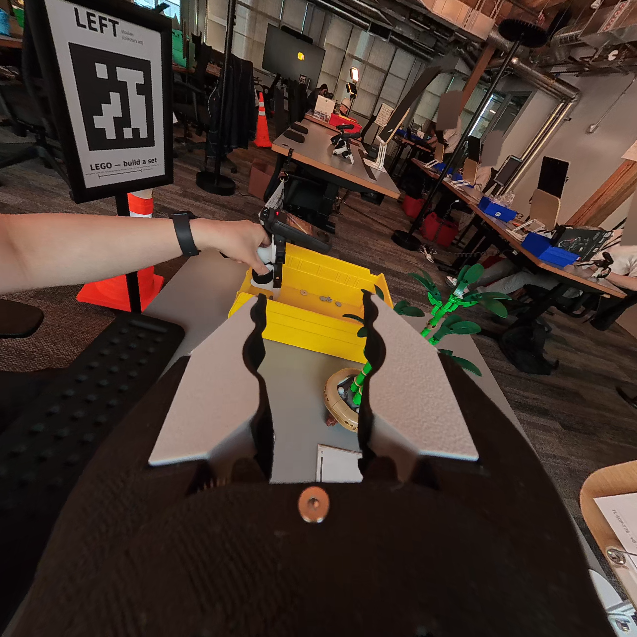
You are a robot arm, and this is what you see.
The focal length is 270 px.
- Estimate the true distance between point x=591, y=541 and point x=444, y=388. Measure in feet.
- 6.2 feet.
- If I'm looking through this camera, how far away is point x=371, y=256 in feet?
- 9.0 feet.
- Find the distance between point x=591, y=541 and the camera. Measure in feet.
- 3.9 feet.
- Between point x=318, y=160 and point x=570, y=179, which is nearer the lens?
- Point x=318, y=160.
